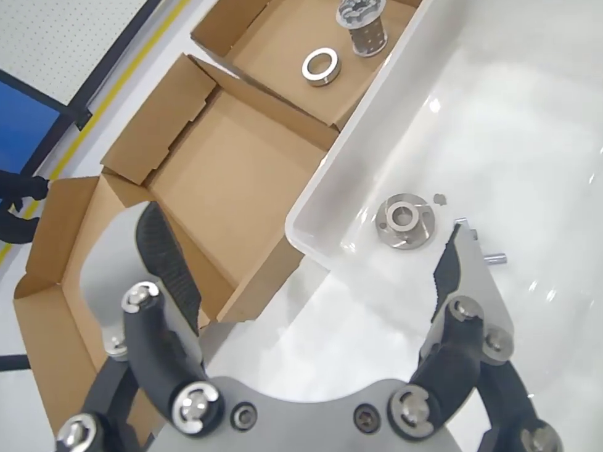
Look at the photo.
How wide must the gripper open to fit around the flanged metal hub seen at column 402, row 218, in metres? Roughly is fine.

~0.06 m

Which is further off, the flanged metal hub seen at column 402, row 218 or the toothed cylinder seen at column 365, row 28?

The toothed cylinder

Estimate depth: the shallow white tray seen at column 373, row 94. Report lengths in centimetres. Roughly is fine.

~25 cm

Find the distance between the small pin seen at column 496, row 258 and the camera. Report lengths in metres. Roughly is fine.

~0.25 m

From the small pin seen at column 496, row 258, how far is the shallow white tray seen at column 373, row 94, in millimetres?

~177 mm

